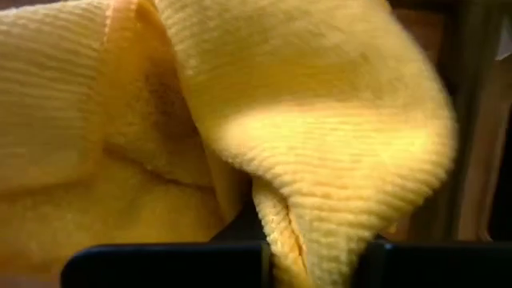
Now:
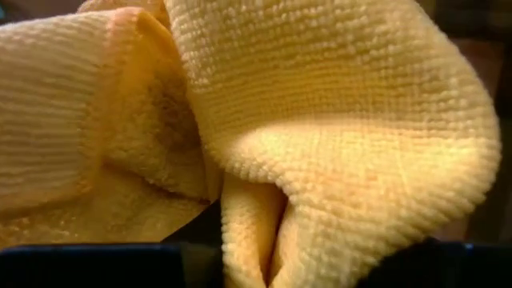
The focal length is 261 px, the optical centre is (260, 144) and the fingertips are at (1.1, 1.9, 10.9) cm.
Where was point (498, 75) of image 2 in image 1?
[439, 41]
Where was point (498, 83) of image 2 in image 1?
[439, 48]
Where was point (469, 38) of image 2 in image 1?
[413, 9]
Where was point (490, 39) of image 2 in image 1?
[431, 8]
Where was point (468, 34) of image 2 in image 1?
[414, 5]
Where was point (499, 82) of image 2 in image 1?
[441, 48]
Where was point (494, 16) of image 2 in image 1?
out of view
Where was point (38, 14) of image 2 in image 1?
out of view
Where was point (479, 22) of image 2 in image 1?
out of view
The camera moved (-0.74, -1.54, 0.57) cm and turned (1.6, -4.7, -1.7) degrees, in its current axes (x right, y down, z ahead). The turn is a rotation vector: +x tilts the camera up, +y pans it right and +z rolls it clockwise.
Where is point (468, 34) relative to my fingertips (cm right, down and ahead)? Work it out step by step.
In image 1: (414, 5)
Lens distortion: small
Corrected for the turn = (414, 5) rotated by (-1.6, 4.7, 1.7) degrees = (446, 12)
Shift in x = 446 − 468 = -22 px
Pixels from centre = 446 − 260 = 186 px
Depth = (focal length × move right − pixels from centre × move ahead) / shift = (261 × (-0.74) − 186 × 0.57) / (-22) = (-193.14 − 106.02) / (-22) = -299.16 / (-22) = 13.6 cm
Right of the camera ≈ 11.0 cm
Down from the camera ≈ -5.9 cm
Offset = (right, down, depth) − fingertips = (11.0, -5.9, 13.6) − (1.1, 1.9, 10.9) = (9.9, -7.8, 2.7) cm
Would the fingertips close on that exact spot? no
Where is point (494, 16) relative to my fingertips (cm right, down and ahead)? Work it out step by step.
In image 1: out of view, so can't triangulate
Depth by eye ≈ 13.9 cm
Right of the camera ≈ 12.6 cm
Down from the camera ≈ -6.9 cm
Offset = (right, down, depth) − fingertips = (12.6, -6.9, 13.9) − (1.1, 1.9, 10.9) = (11.5, -8.8, 3.0) cm
Would the fingertips close on that exact spot? no
